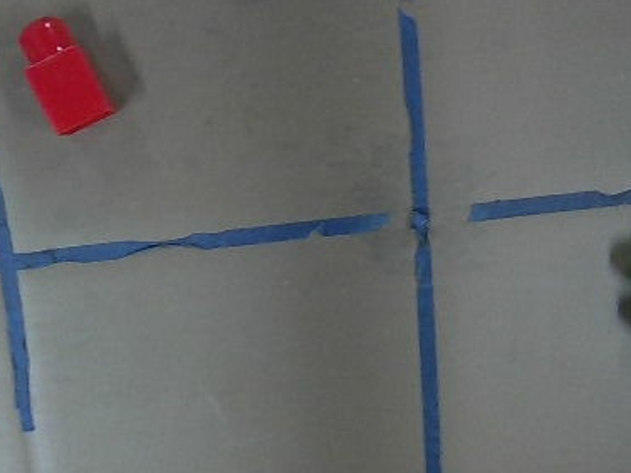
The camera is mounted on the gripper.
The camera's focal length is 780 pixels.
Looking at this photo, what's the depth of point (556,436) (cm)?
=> Estimated at 47.8 centimeters.
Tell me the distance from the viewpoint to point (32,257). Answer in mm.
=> Approximately 434 millimeters.
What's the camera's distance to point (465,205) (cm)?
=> Its depth is about 45.4 centimeters.
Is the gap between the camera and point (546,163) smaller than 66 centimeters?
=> Yes
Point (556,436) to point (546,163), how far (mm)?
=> Somewhere around 166 millimeters.
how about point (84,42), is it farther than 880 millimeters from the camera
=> No
